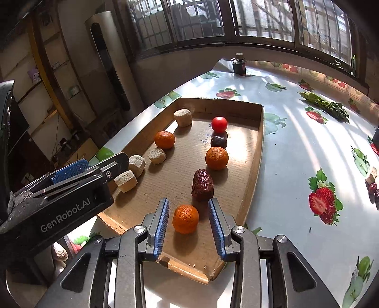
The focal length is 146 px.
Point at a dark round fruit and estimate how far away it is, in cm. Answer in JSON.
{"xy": [218, 142], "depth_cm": 21.6}
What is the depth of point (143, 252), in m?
0.06
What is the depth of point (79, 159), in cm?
127.4
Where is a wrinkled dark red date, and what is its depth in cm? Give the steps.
Location: (202, 185)
Endpoints: (192, 185), (213, 185)
Apparent size = 213 - 192 = 21 px
Real size ≈ 2.5 cm
Distance from the camera = focal length × real size / apparent size = 146 × 2.5 / 21 = 17.4 cm
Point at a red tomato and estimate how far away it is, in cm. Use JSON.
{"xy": [219, 124], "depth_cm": 24.1}
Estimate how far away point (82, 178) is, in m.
0.08
